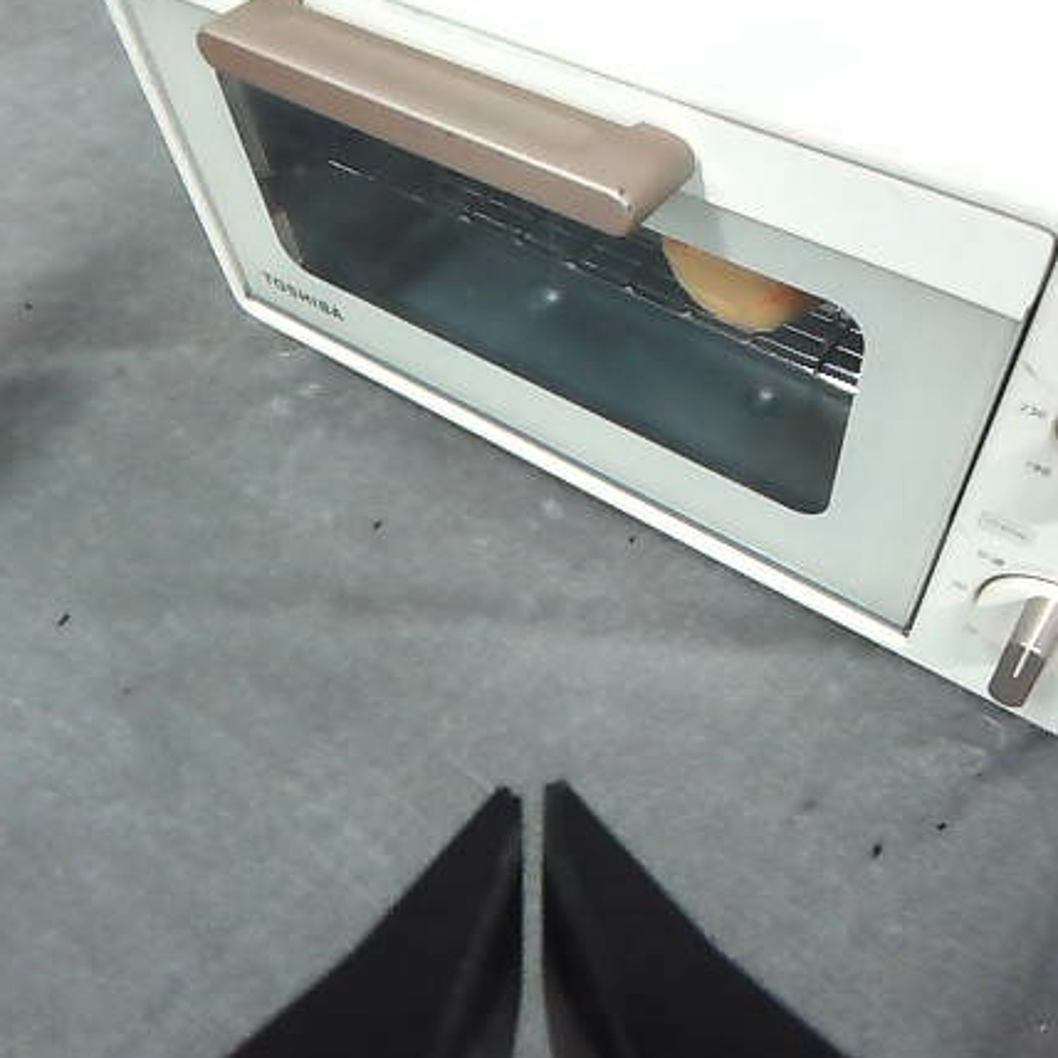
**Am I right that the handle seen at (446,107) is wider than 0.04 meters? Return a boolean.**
False

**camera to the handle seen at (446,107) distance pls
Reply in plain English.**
The range from the camera to the handle seen at (446,107) is 0.269 meters.

